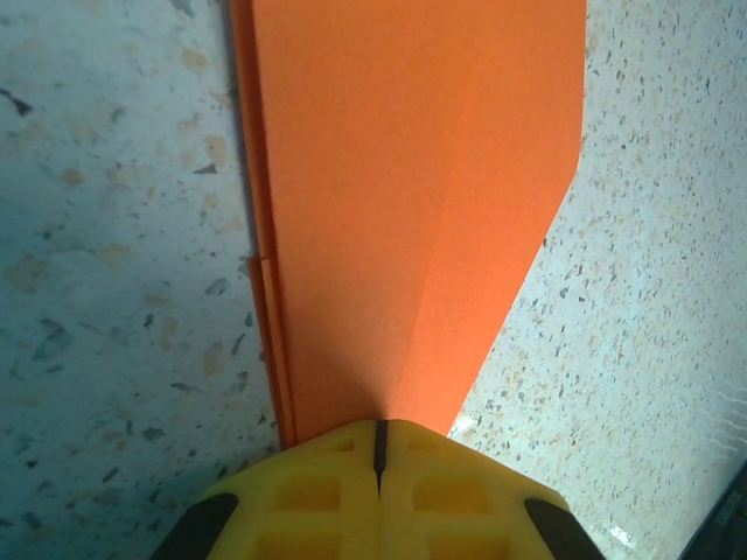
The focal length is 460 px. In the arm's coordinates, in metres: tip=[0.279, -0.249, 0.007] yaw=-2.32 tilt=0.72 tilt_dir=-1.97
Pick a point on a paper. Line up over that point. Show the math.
Paper: pixel (420, 175)
Going straight down, the gripper lands at: (372, 440)
Offset right in the picture ≈ 0.010 m
Offset up in the picture ≈ 0.055 m
Picture right, in the arm's axes = (cos(yaw), sin(yaw)) = (cos(-2.32), sin(-2.32)) = (-0.681, -0.732)
Picture up, in the arm's axes = (-sin(yaw), cos(yaw)) = (0.732, -0.681)
Move = offset right * picture right + offset up * picture up = 0.010 * (-0.681, -0.732) + 0.055 * (0.732, -0.681) = (0.033, -0.045) m
Target = tip + move = (0.279, -0.249) + (0.033, -0.045) = (0.312, -0.294) m
Distance to move = sqrt(0.033^2 + (-0.045)^2) = 0.056 m
Lined up already (within 0.02 m)? 0.056 >= 0.02, so no
